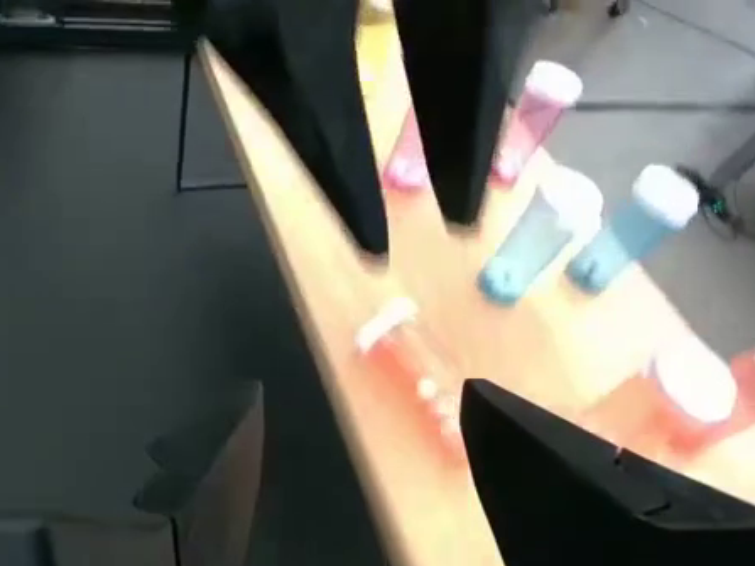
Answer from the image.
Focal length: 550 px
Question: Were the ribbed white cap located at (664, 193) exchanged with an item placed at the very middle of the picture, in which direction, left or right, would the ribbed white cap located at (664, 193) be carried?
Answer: left

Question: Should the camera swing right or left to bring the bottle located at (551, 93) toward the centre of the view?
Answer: right

